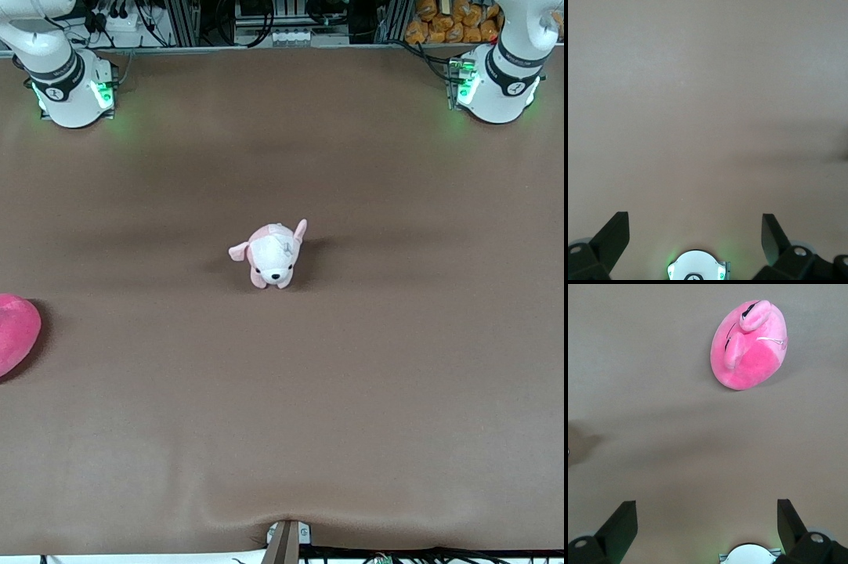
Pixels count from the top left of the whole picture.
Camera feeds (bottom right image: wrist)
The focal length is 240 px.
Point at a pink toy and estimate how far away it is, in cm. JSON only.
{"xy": [749, 347], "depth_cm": 44.1}
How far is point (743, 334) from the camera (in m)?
0.429
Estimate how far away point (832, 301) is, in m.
0.548
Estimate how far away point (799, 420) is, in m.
0.615
